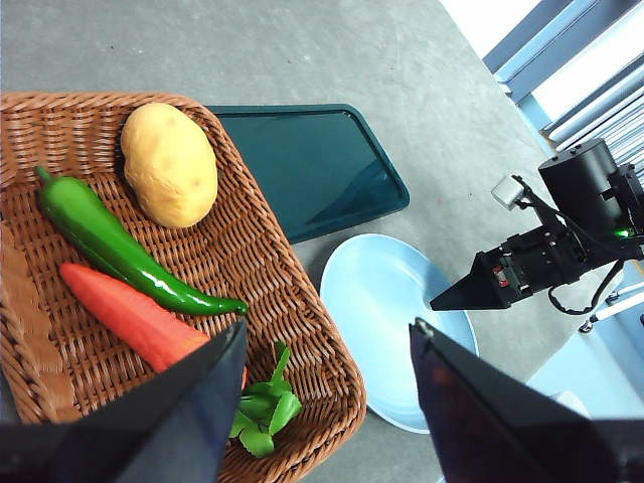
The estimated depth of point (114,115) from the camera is 0.34 m.
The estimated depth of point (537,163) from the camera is 0.90 m.
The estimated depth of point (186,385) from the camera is 0.09 m.
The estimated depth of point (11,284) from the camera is 0.25 m.
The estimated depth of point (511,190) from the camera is 0.41 m.
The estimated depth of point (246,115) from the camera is 0.49 m.
